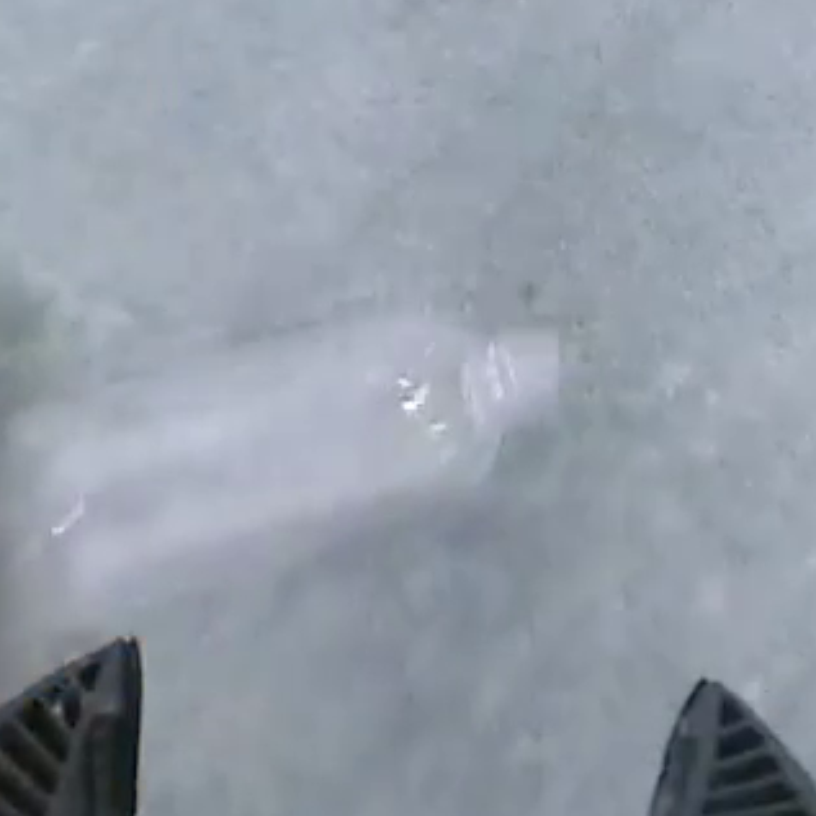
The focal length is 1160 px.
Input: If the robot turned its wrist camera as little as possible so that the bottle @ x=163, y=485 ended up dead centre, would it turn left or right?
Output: Left
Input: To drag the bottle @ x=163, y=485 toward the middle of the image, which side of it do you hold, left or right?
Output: Right
